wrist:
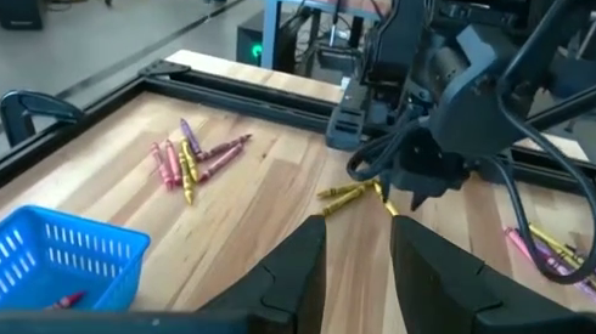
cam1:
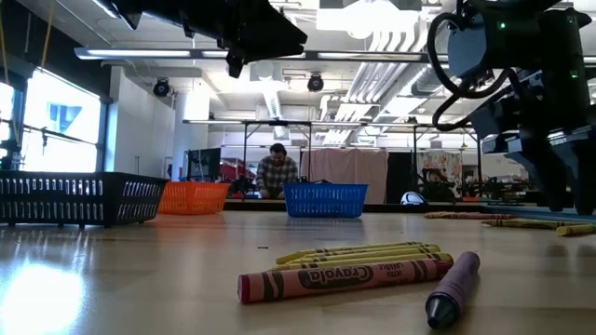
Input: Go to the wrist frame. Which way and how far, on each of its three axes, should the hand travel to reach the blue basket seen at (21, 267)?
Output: The fingertips need to go 25.9 cm left, 12.9 cm down and 17.2 cm forward.
